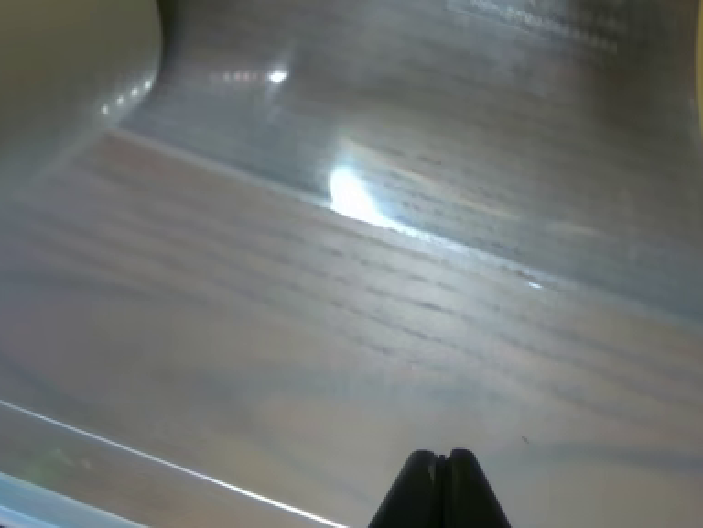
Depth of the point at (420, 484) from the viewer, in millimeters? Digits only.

77

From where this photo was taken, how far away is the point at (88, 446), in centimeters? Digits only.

26.4

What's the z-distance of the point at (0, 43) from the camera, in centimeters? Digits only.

10.2

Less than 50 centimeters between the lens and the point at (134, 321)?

yep

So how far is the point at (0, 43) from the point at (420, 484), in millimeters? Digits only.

93

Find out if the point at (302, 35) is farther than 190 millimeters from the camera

nope

